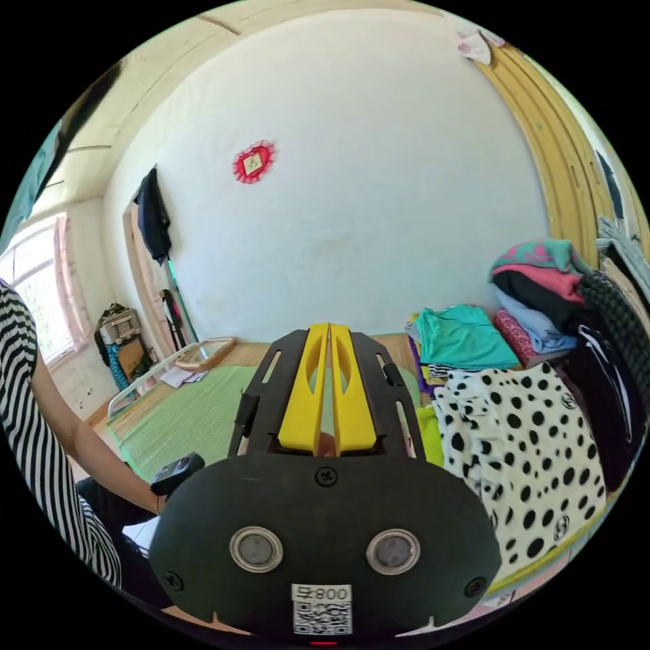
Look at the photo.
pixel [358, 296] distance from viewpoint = 1004 millimetres
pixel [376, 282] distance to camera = 944 millimetres
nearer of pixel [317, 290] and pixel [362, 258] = pixel [362, 258]
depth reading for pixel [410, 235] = 798 millimetres
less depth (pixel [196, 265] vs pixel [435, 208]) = pixel [435, 208]
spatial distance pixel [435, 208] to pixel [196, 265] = 1584 millimetres
